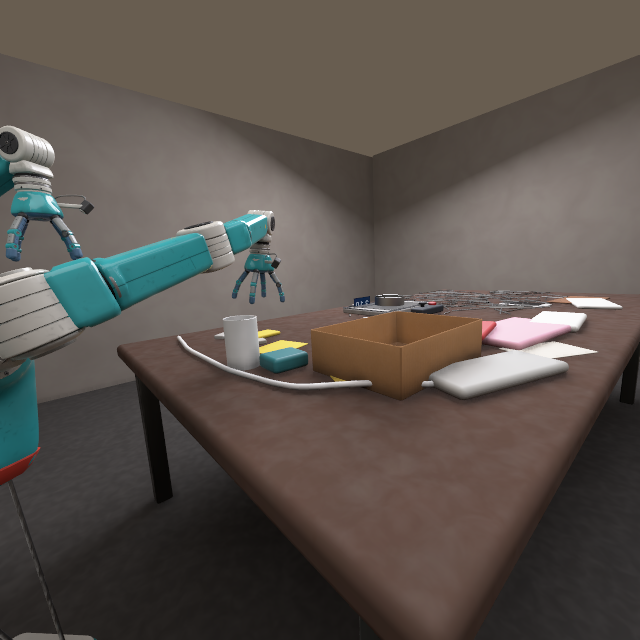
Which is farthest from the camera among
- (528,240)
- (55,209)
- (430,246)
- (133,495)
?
(430,246)

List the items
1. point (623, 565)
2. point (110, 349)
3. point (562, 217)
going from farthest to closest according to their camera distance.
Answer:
point (562, 217)
point (110, 349)
point (623, 565)

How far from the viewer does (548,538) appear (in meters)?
1.162

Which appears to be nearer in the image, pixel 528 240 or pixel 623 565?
pixel 623 565

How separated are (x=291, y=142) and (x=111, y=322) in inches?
118.17

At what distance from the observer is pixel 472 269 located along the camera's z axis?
4.068m

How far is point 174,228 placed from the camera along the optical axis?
3229 mm

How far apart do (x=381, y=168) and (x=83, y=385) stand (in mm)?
4735

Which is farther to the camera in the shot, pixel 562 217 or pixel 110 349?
pixel 562 217

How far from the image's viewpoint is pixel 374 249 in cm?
521.6

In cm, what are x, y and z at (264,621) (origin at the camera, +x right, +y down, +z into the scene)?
(-16.5, 89.7, 93.6)

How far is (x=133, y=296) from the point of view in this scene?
18.71 inches

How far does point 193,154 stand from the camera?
3.279 metres

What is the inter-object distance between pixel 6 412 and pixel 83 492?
4.932 ft

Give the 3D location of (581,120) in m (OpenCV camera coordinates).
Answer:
(2.557, -1.951, 3.074)

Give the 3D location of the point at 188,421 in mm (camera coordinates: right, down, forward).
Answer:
(-279, 216, 668)

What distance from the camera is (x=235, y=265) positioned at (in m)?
3.702

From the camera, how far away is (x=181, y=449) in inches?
73.49

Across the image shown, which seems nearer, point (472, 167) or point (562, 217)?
point (562, 217)

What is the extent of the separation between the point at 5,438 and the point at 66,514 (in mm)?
1387

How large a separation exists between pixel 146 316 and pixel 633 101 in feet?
16.147

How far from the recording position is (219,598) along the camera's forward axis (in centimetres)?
100.8

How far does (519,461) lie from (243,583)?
1.053 meters
